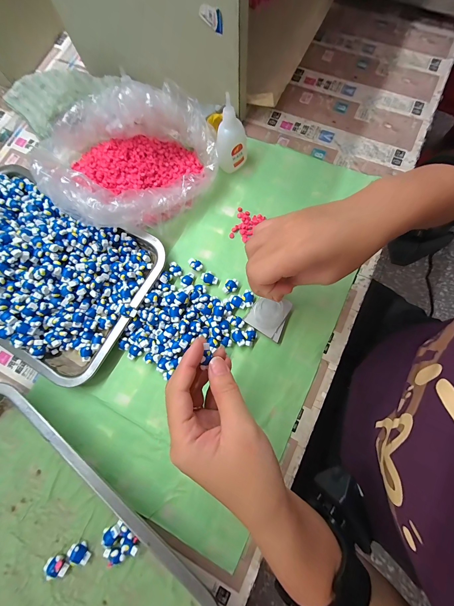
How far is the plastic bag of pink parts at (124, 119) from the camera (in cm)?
31.7
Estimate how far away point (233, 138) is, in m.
0.30
